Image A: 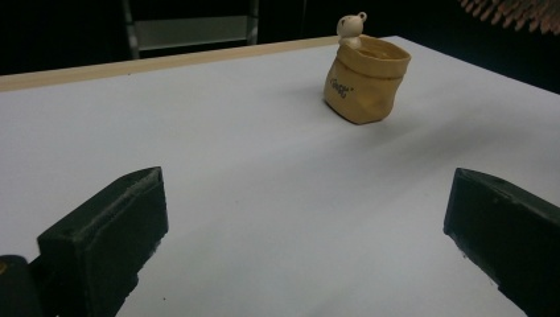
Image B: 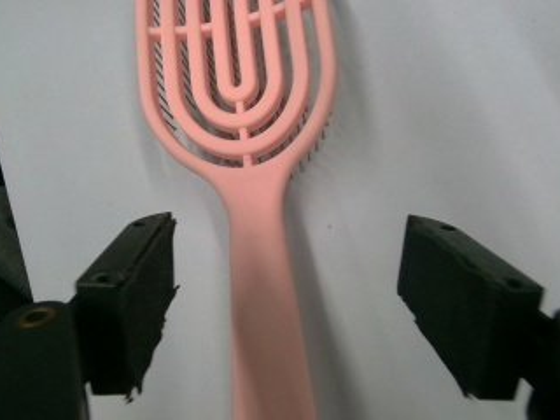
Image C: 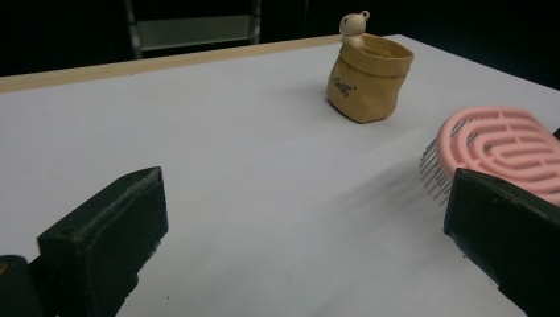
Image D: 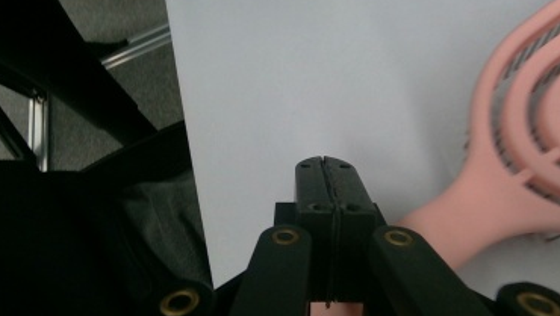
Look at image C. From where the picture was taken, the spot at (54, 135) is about 255 mm away.
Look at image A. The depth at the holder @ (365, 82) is 299 mm.
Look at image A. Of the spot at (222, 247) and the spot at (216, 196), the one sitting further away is the spot at (216, 196).
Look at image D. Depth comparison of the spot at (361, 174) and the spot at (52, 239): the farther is the spot at (52, 239).
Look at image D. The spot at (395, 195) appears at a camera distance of 130 mm.
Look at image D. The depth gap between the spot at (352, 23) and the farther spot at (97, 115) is 237 mm.
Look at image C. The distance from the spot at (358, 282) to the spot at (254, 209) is 87 mm.
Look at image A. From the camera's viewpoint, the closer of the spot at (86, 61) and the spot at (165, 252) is the spot at (165, 252).
